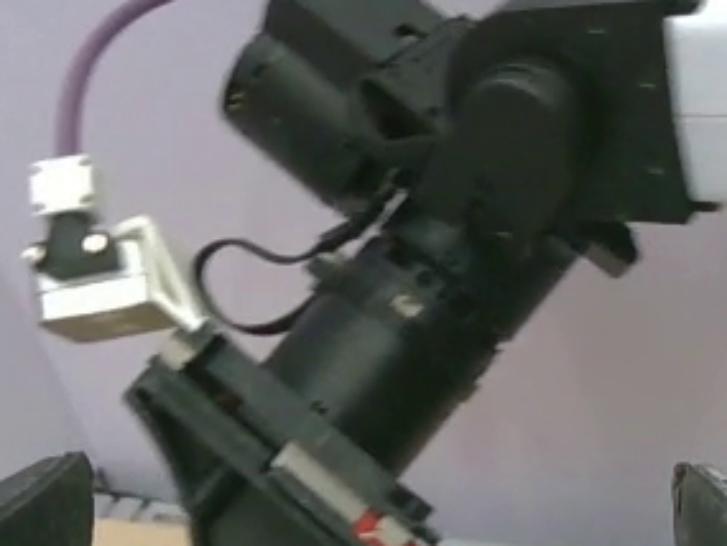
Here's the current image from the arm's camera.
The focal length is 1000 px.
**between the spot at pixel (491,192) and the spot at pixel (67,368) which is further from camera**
The spot at pixel (67,368)

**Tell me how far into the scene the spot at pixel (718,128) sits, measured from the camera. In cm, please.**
22.3 cm

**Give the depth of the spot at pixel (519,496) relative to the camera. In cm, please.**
67.9 cm

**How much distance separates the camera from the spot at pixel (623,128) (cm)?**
23.6 cm

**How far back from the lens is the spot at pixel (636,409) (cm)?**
60.3 cm

